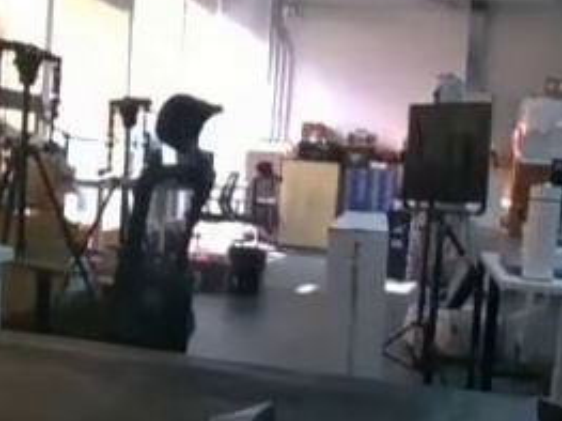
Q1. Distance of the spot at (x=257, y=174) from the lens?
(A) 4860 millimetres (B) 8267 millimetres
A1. B

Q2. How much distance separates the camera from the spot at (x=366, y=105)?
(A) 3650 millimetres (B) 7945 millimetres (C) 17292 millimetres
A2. B

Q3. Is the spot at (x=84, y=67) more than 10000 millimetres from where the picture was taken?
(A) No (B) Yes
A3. A

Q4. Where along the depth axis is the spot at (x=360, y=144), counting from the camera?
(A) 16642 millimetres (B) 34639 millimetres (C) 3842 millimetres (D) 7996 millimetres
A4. D

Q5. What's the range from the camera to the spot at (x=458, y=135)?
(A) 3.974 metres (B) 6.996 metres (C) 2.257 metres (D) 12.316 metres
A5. C

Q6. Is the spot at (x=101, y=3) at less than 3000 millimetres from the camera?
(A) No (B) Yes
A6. A

